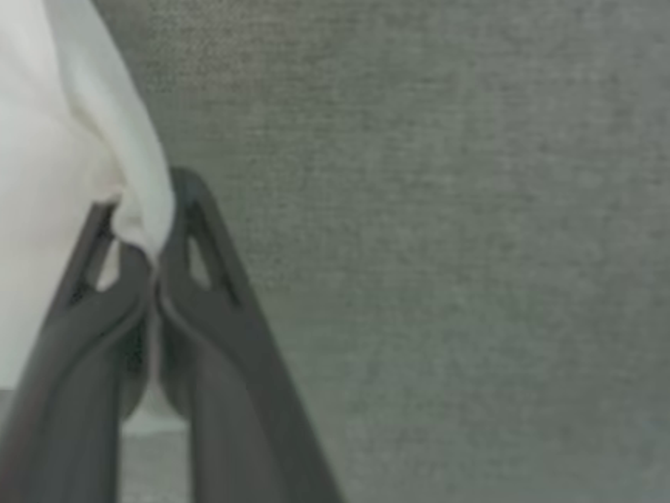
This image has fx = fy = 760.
The surface at <440, 178> lies at roughly 13.8 cm from the camera.
From the lens, the surface at <317, 141> is about 13.2 cm away.
Subtracting the depth of the surface at <56, 181> from that of the surface at <321, 296> gives 2.3 cm.
The estimated depth of the surface at <300, 231> from the camera is 13.7 cm.
The z-distance from the camera to the surface at <170, 93> is 12.5 cm.
The surface at <143, 75> appears at a camera distance of 12.2 cm.
